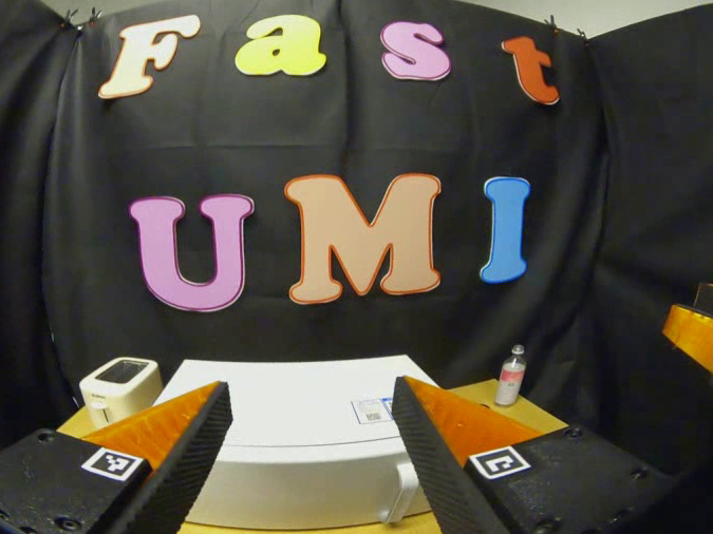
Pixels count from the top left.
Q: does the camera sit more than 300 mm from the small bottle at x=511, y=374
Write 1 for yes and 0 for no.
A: 1
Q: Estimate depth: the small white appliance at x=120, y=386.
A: It's about 476 mm away.
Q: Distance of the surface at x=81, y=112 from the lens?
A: I'd say 562 mm.
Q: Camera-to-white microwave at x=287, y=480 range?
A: Its depth is about 278 mm.
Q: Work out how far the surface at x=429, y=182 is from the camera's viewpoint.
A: Depth: 718 mm.
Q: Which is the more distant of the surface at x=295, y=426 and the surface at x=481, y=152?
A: The surface at x=481, y=152, by depth.
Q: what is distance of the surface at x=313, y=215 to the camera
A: Around 697 mm.
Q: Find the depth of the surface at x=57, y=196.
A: 585 mm from the camera.
